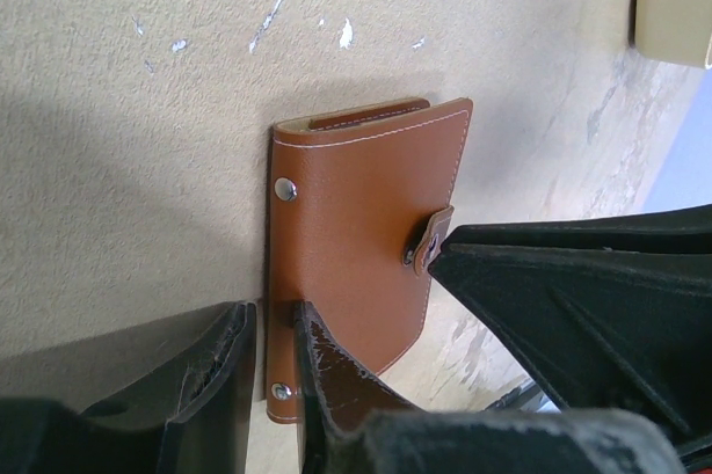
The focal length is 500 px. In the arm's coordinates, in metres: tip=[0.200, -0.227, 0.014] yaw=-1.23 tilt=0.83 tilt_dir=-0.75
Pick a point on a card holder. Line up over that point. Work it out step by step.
Card holder: at (363, 226)
Going straight down, the gripper lands at: (266, 309)
Offset right in the image ≈ 0.033 m
Offset up in the image ≈ 0.019 m
Image right, in the arm's axes = (cos(yaw), sin(yaw)) = (cos(-1.23), sin(-1.23)) = (0.334, -0.942)
Image up, in the arm's axes = (-sin(yaw), cos(yaw)) = (0.942, 0.334)
Move = offset right · image right + offset up · image up = 0.033 · (0.334, -0.942) + 0.019 · (0.942, 0.334) = (0.029, -0.025) m
New position = tip + move = (0.200, -0.227) + (0.029, -0.025) = (0.229, -0.252) m
Distance to move = √(0.029² + (-0.025)²) = 0.038 m
Lined up before moving (within 0.02 m)? 0.038 ≥ 0.02, so no
